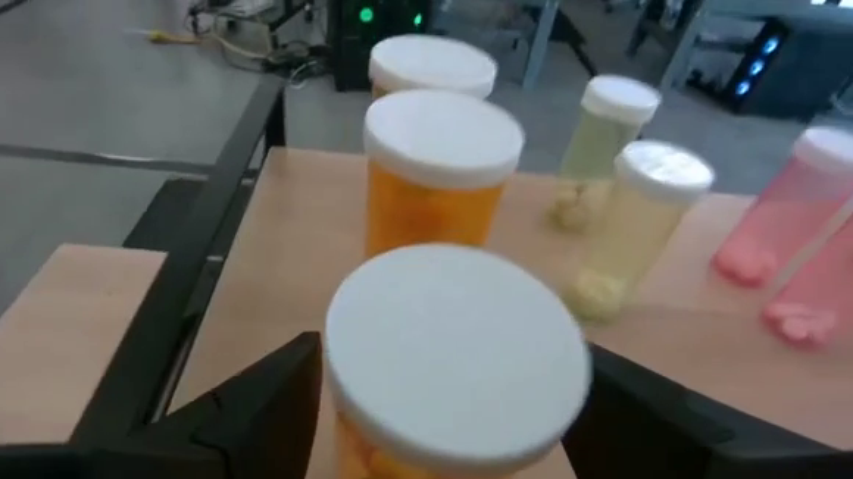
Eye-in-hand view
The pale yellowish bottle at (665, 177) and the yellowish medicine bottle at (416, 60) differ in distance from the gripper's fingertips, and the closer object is the pale yellowish bottle.
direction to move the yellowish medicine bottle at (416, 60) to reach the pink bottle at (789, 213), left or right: right
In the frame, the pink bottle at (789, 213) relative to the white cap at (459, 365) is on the right.
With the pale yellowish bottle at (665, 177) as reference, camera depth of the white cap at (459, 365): closer.
